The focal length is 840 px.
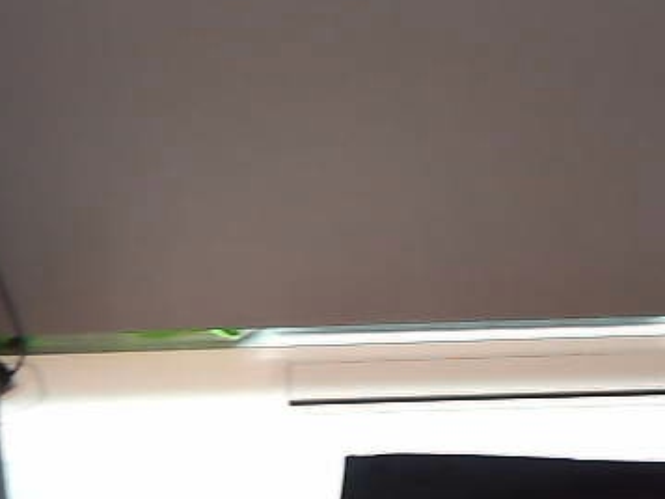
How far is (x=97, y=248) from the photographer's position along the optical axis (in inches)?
30.32

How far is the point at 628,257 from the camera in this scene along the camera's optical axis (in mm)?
777

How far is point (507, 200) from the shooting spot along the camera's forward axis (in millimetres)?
760

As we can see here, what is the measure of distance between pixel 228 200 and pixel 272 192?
4.1 cm

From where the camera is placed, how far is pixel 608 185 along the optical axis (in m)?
0.757

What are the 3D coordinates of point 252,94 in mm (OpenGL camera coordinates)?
(-69, 134, -734)

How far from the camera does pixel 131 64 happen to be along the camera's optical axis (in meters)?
0.728

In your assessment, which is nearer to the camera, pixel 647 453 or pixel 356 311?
pixel 647 453

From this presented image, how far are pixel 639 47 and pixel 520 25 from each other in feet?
0.332

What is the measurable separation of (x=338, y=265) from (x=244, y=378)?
0.140 m

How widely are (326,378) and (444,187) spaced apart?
200mm

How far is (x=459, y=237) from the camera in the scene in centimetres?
77.0

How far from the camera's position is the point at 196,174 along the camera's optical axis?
752mm

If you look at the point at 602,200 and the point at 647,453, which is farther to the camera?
the point at 602,200

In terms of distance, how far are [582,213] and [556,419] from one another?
0.716 feet

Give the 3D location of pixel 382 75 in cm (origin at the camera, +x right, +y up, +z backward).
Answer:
(4.3, 14.8, -73.0)

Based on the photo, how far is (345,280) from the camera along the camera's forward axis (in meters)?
0.780

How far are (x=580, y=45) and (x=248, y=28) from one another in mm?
277

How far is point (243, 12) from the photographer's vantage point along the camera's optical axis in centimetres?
71.6

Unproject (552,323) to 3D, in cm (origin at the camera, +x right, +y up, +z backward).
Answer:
(20.9, -7.0, -81.2)

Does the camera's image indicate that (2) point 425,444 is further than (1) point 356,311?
No
